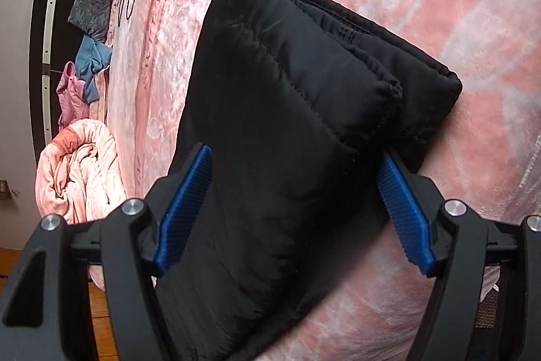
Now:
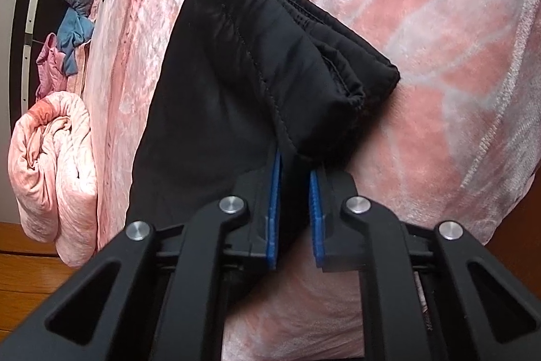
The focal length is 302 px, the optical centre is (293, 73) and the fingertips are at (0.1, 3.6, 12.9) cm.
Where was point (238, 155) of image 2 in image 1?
[279, 173]
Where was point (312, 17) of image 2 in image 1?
[357, 28]
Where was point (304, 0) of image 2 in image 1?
[345, 10]
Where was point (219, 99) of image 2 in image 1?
[254, 118]
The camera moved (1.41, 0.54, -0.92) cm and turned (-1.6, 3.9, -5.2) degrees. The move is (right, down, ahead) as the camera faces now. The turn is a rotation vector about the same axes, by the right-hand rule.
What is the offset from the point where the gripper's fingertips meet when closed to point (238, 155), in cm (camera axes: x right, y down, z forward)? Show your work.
Match in image 1: (279, 173)
Lens distortion: too large to triangulate
Estimated depth ≈ 17.1 cm
Right of the camera ≈ -3.3 cm
Down from the camera ≈ 4.8 cm
From the fingertips = (right, down, depth) − fingertips = (-3.3, 4.8, 17.1) − (0.1, 3.6, 12.9) = (-3.4, 1.2, 4.2) cm
If I closed now, would that point be between the fingertips? no
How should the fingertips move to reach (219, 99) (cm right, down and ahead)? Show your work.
Match in image 1: (254, 118)
Lens distortion: too large to triangulate
Estimated depth ≈ 19.2 cm
Right of the camera = (x − centre x) × depth ÷ focal length = (219 − 293) × 19.2 ÷ 302 = -4.7 cm
Down from the camera = (y − centre y) × depth ÷ focal length = (99 − 73) × 19.2 ÷ 302 = 1.7 cm
From the fingertips = (right, down, depth) − fingertips = (-4.7, 1.7, 19.2) − (0.1, 3.6, 12.9) = (-4.8, -1.9, 6.3) cm
If I closed now, would that point be between the fingertips? no
